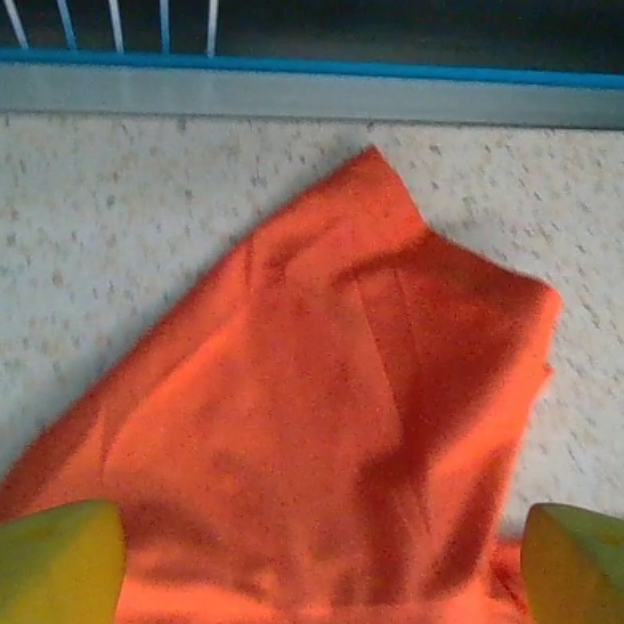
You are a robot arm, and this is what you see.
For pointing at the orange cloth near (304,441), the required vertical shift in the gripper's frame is down.
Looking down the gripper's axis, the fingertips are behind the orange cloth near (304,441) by 108 mm.
